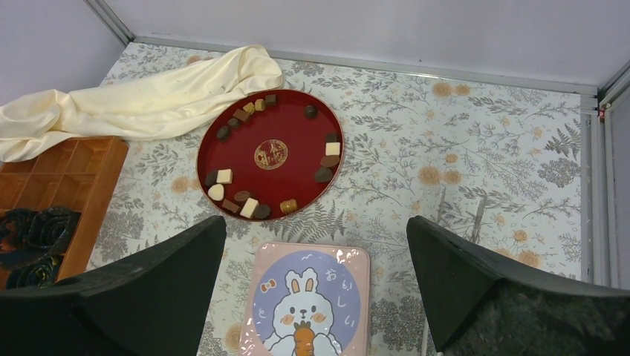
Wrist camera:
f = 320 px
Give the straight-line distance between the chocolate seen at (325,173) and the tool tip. It measures 0.447 m.
